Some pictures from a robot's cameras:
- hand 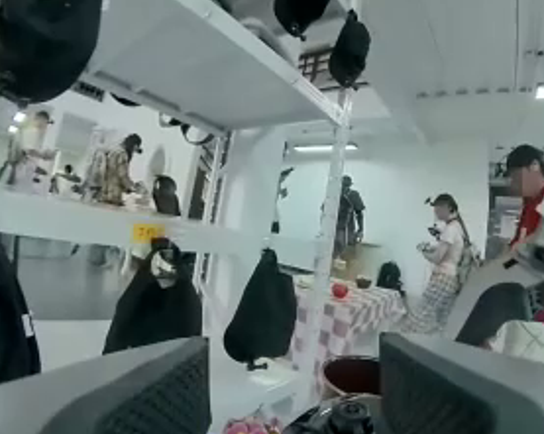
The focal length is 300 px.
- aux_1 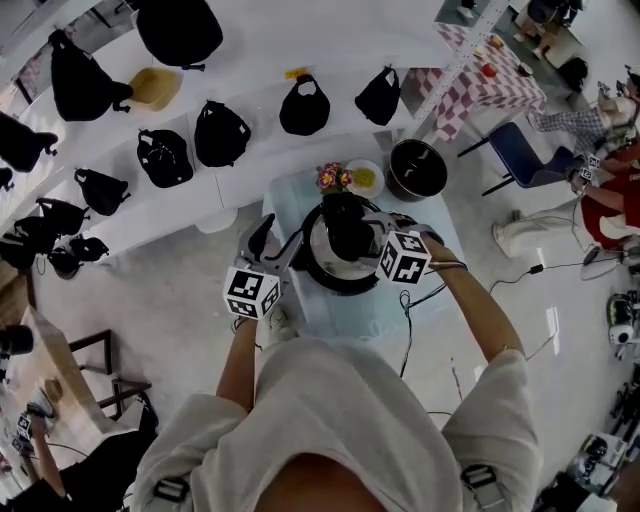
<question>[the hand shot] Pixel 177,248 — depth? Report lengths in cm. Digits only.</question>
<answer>48.4</answer>
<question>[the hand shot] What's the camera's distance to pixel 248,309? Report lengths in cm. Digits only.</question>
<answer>62.2</answer>
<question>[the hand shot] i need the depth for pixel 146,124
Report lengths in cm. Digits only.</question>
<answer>371.5</answer>
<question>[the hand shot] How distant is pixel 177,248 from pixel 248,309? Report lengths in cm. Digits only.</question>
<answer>22.5</answer>
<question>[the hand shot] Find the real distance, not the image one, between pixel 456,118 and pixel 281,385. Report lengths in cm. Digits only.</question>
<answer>396.4</answer>
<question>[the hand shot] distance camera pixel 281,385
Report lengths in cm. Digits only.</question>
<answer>77.2</answer>
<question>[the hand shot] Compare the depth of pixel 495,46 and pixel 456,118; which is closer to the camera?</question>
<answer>pixel 495,46</answer>
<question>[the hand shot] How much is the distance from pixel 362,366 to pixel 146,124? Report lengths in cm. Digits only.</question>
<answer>393.7</answer>
